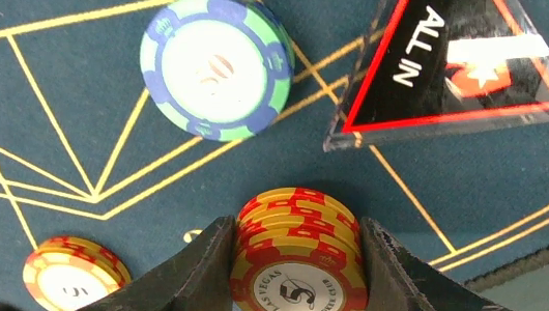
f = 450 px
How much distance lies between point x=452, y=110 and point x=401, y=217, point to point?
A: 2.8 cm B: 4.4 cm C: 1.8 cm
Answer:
B
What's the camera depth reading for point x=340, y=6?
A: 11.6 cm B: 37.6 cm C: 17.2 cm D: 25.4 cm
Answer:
A
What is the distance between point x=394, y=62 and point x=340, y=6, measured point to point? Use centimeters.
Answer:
2.0 cm
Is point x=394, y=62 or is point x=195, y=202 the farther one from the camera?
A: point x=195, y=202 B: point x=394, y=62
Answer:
A
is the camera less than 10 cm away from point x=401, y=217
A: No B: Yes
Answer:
A
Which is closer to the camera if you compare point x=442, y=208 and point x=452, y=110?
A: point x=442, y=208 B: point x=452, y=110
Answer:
B
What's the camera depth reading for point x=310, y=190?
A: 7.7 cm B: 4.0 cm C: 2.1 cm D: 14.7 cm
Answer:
D
